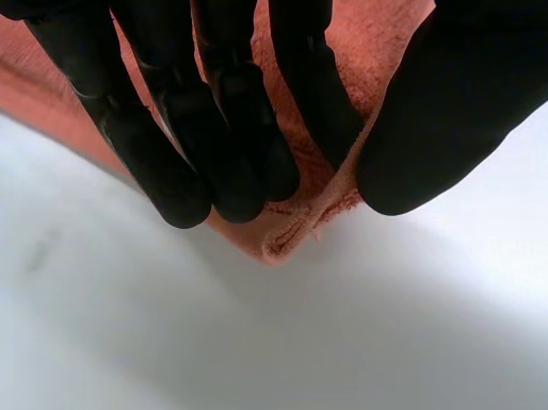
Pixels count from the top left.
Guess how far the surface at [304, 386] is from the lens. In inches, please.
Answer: 7.3
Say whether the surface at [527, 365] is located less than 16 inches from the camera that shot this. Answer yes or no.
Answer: yes
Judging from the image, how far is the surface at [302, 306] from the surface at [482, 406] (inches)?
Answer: 3.5
